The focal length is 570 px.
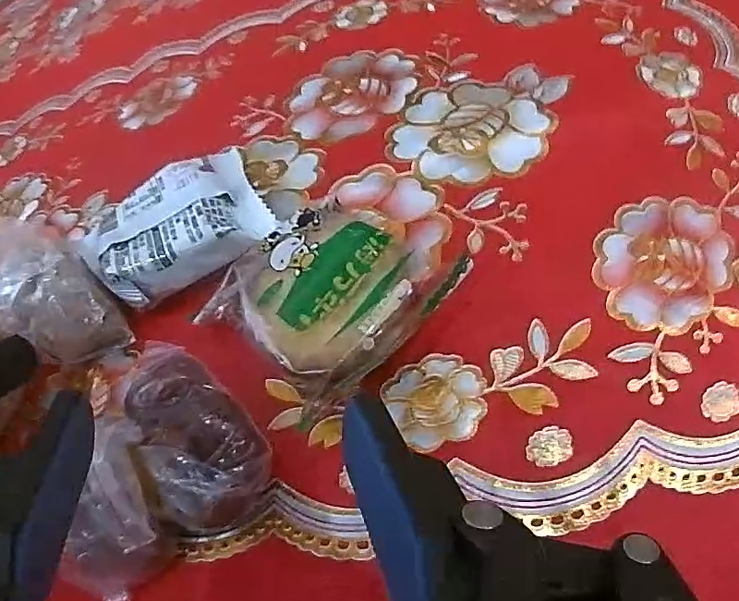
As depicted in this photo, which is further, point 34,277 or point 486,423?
point 34,277

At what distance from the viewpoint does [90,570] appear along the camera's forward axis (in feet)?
0.44

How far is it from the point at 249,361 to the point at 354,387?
0.123 feet

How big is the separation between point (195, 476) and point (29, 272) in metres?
0.11

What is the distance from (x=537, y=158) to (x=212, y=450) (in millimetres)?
141

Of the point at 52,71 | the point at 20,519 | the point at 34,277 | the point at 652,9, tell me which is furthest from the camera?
the point at 52,71

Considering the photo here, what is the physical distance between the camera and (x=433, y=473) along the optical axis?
0.314 feet

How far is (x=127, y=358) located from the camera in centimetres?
19.4

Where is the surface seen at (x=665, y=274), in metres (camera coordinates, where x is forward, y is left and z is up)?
(0.156, -0.091, 0.006)

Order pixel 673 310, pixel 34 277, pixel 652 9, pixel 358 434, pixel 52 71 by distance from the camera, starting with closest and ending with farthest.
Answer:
pixel 358 434 < pixel 673 310 < pixel 34 277 < pixel 652 9 < pixel 52 71

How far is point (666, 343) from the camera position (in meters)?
0.15

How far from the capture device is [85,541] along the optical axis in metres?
0.13

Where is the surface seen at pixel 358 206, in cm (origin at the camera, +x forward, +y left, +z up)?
(20.0, 0.3, 3.3)

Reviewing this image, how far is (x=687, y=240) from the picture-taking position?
159mm

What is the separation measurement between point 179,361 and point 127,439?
29 millimetres

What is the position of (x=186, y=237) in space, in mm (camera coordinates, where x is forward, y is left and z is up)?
(185, 62, 22)

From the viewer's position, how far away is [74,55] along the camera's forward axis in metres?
0.34

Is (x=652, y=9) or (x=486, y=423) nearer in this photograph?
(x=486, y=423)

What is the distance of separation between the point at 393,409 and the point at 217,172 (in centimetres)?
11.2

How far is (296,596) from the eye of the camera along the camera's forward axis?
0.457ft

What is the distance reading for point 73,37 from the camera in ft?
1.19

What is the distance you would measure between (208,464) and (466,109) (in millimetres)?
157

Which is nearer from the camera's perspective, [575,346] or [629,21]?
[575,346]
